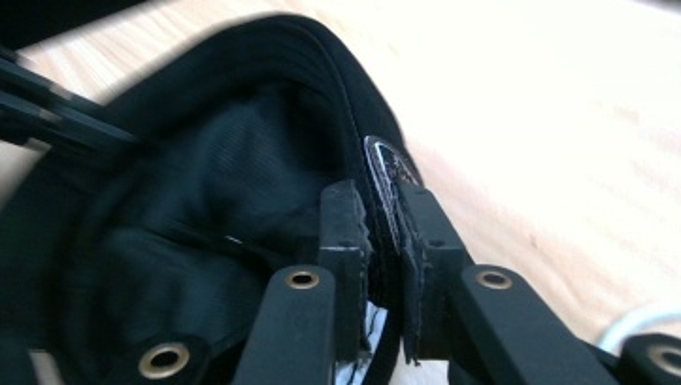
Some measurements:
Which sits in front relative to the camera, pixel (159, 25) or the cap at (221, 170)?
The cap at (221, 170), by the look of it.
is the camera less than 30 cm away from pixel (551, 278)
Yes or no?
yes
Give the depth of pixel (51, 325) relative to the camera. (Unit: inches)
About 7.6 in from the camera.
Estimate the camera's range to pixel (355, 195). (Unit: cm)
Looks like 10.6 cm.
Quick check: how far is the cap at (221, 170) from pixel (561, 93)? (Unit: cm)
Straight line: 25.0 cm.
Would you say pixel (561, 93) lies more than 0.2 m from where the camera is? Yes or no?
yes
